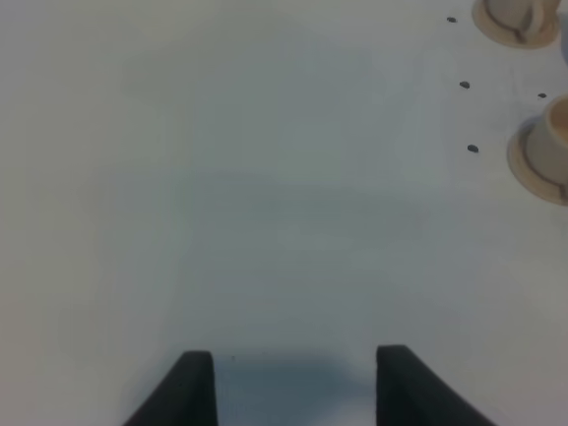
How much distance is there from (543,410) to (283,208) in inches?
7.26

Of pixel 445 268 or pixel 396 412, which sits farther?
pixel 445 268

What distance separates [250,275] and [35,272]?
0.120m

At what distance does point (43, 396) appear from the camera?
29.8 cm

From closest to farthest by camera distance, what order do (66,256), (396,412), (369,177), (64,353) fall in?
(396,412), (64,353), (66,256), (369,177)

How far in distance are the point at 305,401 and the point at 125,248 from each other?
0.448 feet

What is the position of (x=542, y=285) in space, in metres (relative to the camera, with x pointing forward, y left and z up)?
(0.360, -0.155, -0.044)

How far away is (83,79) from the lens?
429mm

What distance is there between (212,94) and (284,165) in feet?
0.267

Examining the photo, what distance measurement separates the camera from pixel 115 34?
45.9cm

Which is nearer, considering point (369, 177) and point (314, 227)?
point (314, 227)

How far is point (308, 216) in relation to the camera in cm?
37.6

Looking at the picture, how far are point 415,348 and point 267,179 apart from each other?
0.465 ft

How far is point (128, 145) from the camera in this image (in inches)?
15.65

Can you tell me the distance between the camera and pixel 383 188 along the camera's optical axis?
394mm

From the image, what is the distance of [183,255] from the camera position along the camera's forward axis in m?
0.352

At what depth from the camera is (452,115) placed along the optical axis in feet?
1.436

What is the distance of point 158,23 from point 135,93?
0.079 m

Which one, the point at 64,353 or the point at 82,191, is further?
the point at 82,191

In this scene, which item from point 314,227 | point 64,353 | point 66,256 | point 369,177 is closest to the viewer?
point 64,353

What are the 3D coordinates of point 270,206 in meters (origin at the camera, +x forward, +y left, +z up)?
(0.378, 0.009, 0.004)

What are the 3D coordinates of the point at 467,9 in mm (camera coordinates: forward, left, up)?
(509, -154, 172)

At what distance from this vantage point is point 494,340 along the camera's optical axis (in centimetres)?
33.6
